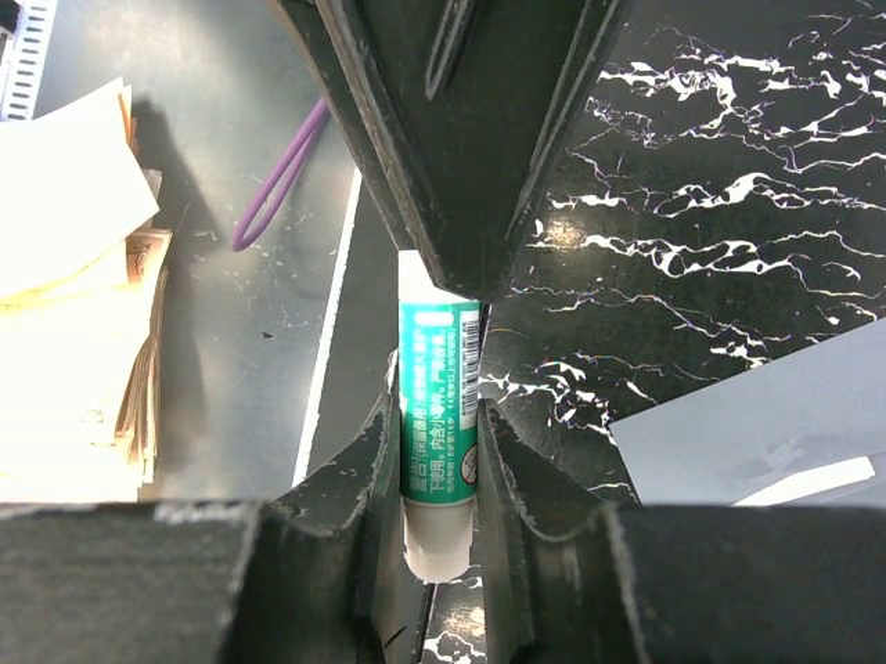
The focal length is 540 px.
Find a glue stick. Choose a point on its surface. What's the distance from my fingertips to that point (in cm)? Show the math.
Where the fingertips would meet: at (441, 408), depth ≈ 14.9 cm
Glue stick: at (438, 321), depth ≈ 12.2 cm
Forward = object depth - fingertip depth = 12.2 - 14.9 = -2.7 cm
Right of the fingertips ≈ -0.1 cm
Down from the fingertips ≈ -2.3 cm
Total distance = √(forward² + right² + down²) = √((-2.7)² + (-0.1)² + (-2.3)²) = 3.5 cm
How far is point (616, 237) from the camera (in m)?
0.433
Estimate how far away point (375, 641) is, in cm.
6.7
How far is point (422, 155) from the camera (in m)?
0.092
